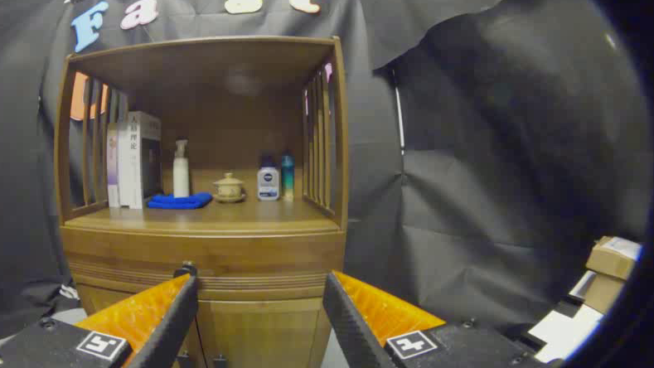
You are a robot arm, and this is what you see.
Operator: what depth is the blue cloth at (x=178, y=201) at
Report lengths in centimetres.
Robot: 65.7 cm
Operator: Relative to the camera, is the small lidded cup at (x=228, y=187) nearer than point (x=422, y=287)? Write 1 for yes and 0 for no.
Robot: 1
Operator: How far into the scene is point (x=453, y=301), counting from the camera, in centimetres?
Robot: 81.8 cm
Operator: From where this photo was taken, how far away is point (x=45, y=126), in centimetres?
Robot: 64.2 cm
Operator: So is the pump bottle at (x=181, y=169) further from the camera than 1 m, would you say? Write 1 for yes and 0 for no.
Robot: 0
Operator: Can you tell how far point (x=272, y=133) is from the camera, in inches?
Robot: 35.7 in
